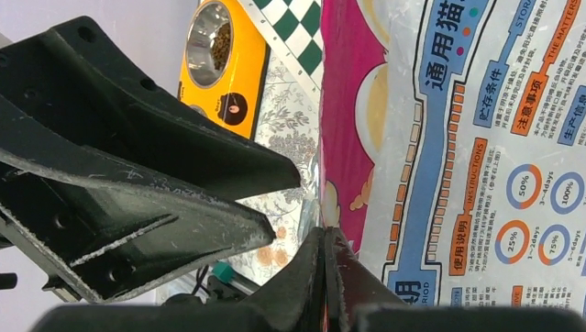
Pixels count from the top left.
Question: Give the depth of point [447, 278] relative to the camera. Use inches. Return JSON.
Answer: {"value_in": 7.6}

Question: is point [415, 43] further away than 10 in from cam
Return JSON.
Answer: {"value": false}

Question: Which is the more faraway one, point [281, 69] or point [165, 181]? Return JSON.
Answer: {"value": "point [281, 69]"}

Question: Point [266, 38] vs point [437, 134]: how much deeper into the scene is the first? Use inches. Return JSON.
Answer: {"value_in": 17.3}

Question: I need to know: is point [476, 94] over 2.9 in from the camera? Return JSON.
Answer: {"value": true}

